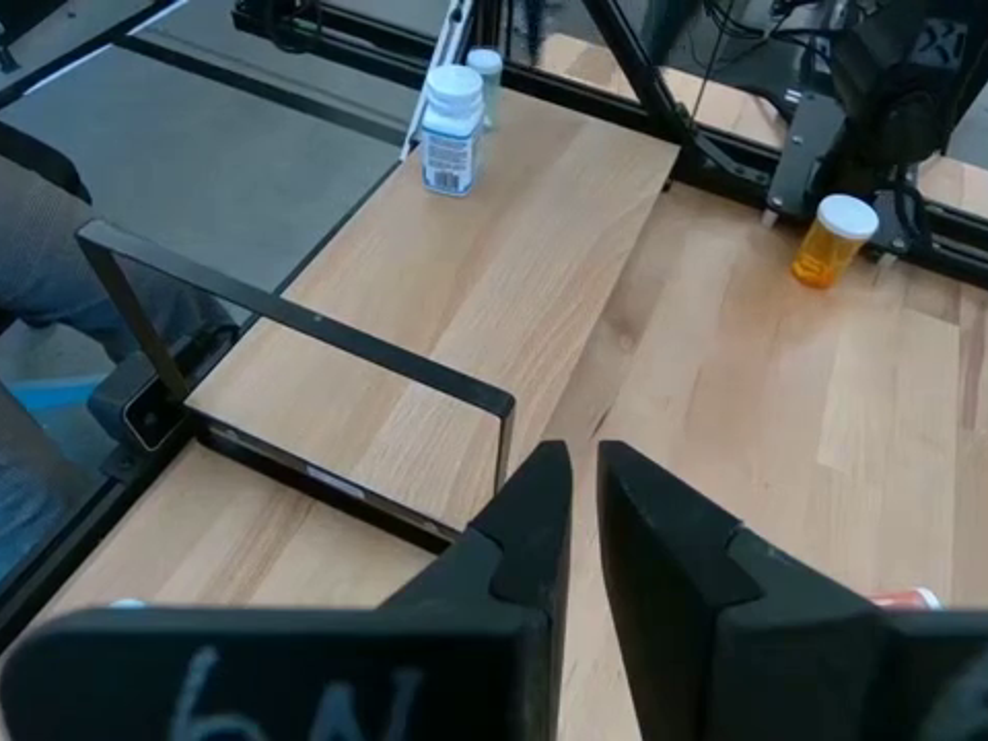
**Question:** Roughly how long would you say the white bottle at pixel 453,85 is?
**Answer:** around 94 mm

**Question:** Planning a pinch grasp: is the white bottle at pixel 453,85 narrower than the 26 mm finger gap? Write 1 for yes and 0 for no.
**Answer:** 0

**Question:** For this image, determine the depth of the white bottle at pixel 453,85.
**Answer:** Roughly 461 mm.

